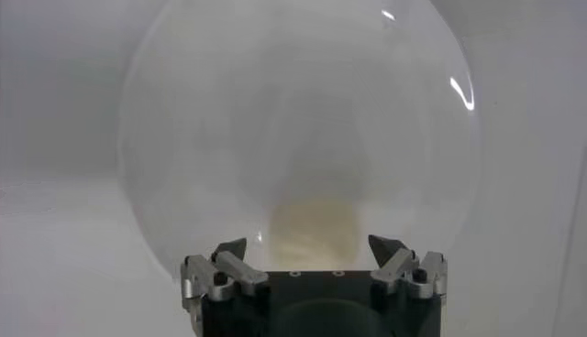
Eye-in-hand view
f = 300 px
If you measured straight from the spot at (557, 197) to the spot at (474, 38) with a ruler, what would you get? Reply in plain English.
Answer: The spot at (557, 197) and the spot at (474, 38) are 8.8 inches apart.
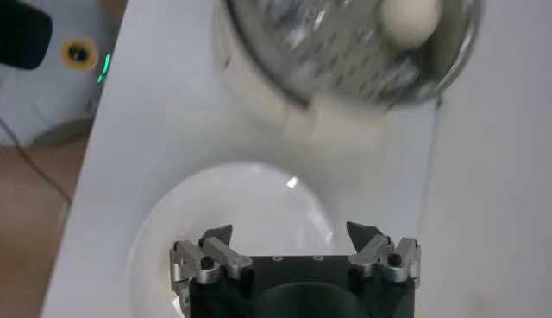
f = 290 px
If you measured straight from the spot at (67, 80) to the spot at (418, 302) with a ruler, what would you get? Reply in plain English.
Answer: The spot at (67, 80) and the spot at (418, 302) are 40.7 inches apart.
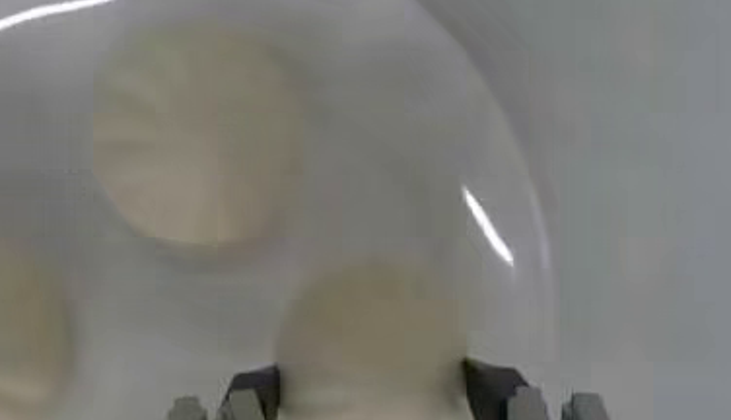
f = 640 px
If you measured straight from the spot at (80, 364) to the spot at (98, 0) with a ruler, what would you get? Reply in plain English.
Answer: The spot at (80, 364) and the spot at (98, 0) are 5.1 inches apart.
